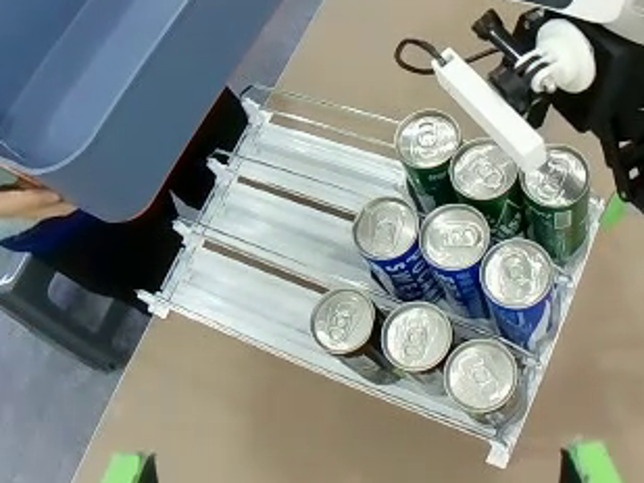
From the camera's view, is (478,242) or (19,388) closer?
(478,242)

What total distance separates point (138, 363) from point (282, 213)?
20.9cm

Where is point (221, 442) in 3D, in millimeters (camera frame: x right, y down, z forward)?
(-94, 186, 675)

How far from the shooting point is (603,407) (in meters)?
0.585

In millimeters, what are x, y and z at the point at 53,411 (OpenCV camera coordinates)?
(-680, 427, 1781)

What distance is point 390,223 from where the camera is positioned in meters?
0.551

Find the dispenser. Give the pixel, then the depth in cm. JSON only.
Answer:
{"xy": [257, 234], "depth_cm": 73.9}

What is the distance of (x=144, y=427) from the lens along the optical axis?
0.705 metres

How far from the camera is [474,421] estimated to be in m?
0.603

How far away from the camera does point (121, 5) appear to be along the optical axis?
62.5cm

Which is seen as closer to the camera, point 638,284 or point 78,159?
point 78,159

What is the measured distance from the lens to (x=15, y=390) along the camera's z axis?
183.5cm

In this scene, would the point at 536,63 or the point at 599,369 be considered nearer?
the point at 536,63

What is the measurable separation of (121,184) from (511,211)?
288 millimetres

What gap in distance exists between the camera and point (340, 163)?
2.427ft

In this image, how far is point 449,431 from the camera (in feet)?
2.027

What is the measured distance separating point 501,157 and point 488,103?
0.641ft

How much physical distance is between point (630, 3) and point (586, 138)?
37.0 centimetres
